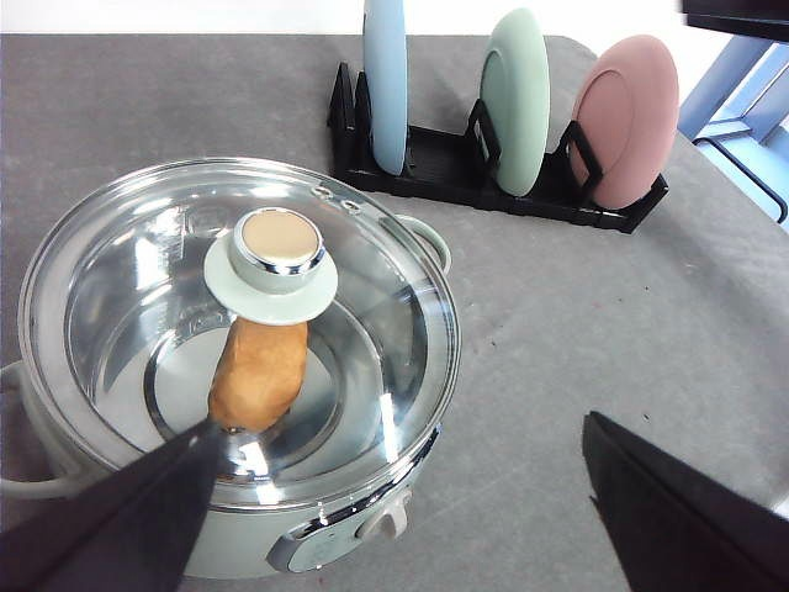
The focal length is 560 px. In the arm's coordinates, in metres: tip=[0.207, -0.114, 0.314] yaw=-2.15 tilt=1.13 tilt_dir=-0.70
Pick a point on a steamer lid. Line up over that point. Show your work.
Steamer lid: pixel (137, 284)
Spot straight below the gripper: below the picture
Error right in the picture ≈ -0.131 m
Error up in the picture ≈ 0.201 m
Picture right, in the arm's axes = (cos(yaw), sin(yaw)) = (cos(-2.15), sin(-2.15)) = (-0.547, -0.837)
Picture up, in the arm's axes = (-sin(yaw), cos(yaw)) = (0.837, -0.547)
Move = error right × picture right + error up × picture up = -0.131 × (-0.547, -0.837) + 0.201 × (0.837, -0.547) = (0.240, 0.000) m
New position = tip + move = (0.207, -0.114) + (0.240, 0.000) = (0.447, -0.114) m
Distance to move = √(0.240² + 0.000²) = 0.240 m
Lined up already (within 0.02 m)? 0.240 ≥ 0.02, so no
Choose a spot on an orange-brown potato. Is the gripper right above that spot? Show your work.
Orange-brown potato: pixel (260, 369)
Spot straight below the gripper: below the picture
Error right in the picture ≈ -0.041 m
Error up in the picture ≈ 0.140 m
Picture right, in the arm's axes = (cos(yaw), sin(yaw)) = (cos(-2.15), sin(-2.15)) = (-0.547, -0.837)
Picture up, in the arm's axes = (-sin(yaw), cos(yaw)) = (0.837, -0.547)
Move = error right × picture right + error up × picture up = -0.041 × (-0.547, -0.837) + 0.140 × (0.837, -0.547) = (0.140, -0.042) m
New position = tip + move = (0.207, -0.114) + (0.140, -0.042) = (0.347, -0.156) m
Distance to move = √(0.140² + (-0.042)²) = 0.146 m
Lined up (within 0.02 m)? 0.146 ≥ 0.02, so no
